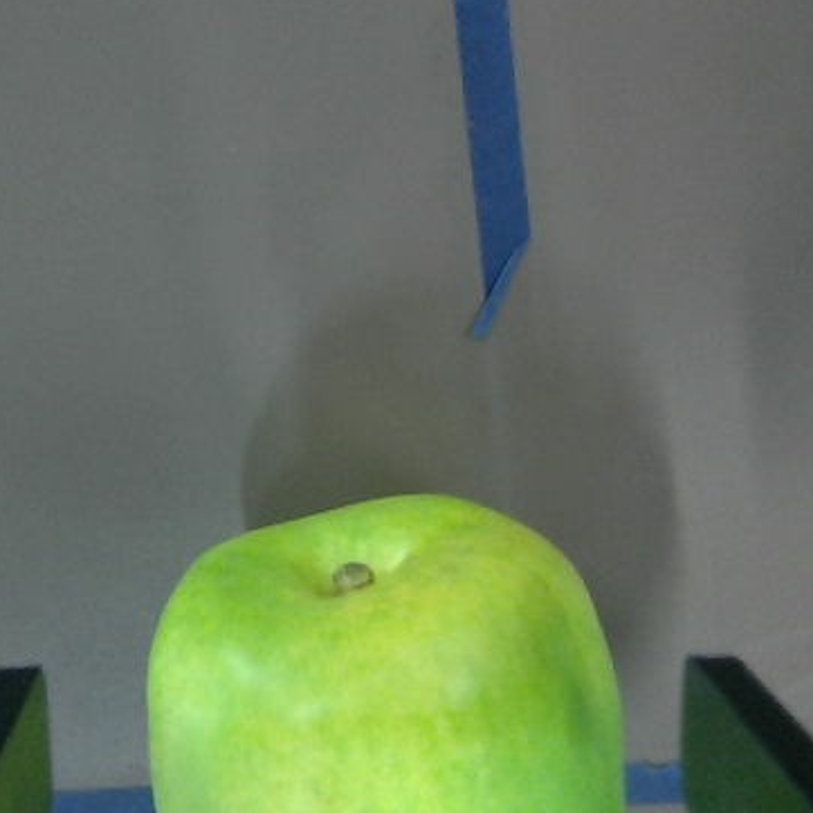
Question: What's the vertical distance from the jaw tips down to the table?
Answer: The drop is 5.7 cm.

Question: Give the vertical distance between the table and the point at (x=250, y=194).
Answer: Its height is 0.0 cm.

